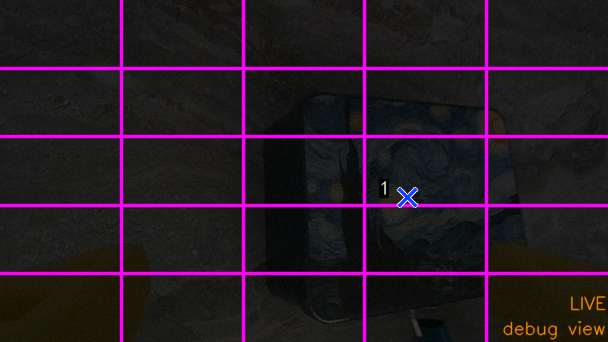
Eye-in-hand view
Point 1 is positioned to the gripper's right.
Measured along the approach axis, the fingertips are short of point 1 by 0.135 m.
